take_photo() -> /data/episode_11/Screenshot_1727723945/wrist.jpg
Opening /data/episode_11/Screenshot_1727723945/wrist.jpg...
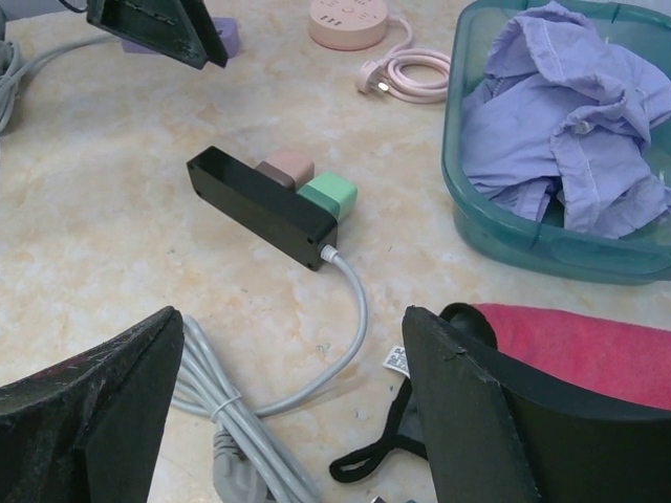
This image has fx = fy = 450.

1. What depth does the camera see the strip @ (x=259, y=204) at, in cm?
38.9 centimeters.
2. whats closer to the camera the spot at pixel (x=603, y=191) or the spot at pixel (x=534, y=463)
The spot at pixel (x=534, y=463).
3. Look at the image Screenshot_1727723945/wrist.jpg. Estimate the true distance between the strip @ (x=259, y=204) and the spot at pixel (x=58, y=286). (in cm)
19.8 centimeters.
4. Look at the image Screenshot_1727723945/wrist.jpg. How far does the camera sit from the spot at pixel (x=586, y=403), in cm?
7.4 centimeters.
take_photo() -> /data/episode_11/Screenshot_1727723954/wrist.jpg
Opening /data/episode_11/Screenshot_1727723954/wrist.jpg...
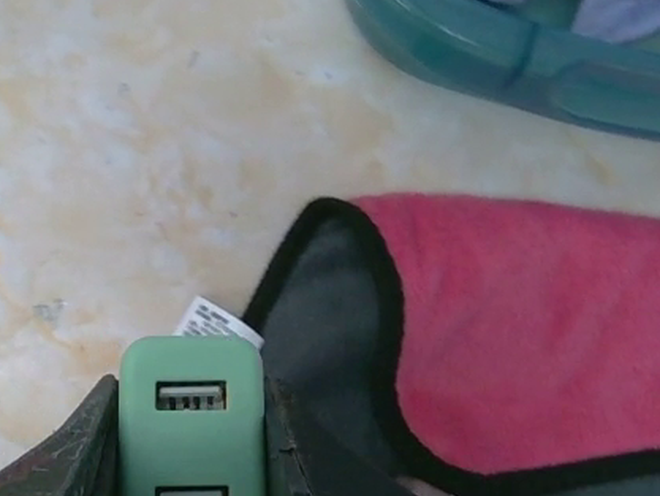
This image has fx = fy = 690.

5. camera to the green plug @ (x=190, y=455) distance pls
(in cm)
11.0 centimeters.
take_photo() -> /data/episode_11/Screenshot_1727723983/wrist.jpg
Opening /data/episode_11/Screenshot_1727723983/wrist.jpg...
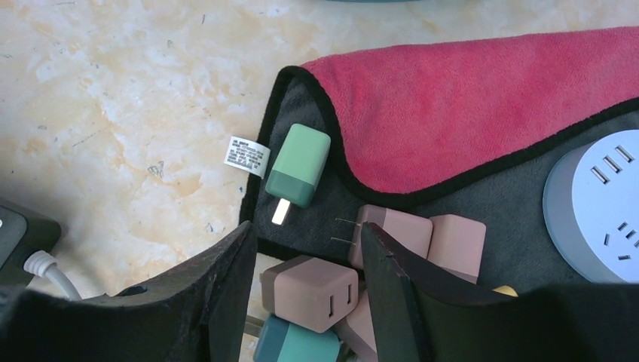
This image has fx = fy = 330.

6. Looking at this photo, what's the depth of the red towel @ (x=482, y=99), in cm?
23.2 centimeters.
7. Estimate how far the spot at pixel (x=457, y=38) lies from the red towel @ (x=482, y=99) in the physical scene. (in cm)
5.6 centimeters.
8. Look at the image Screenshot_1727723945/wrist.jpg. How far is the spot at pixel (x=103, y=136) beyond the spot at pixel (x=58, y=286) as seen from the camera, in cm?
11.4 centimeters.
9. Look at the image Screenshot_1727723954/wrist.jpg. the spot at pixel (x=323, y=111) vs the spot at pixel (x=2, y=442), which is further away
The spot at pixel (x=323, y=111).
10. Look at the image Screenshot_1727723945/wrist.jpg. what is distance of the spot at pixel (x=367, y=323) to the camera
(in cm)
38.3 centimeters.
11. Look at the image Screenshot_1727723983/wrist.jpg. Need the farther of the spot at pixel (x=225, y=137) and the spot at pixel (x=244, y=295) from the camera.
The spot at pixel (x=225, y=137).
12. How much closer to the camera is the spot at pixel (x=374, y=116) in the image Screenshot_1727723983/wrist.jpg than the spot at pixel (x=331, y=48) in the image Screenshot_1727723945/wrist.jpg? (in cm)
39.8 centimeters.
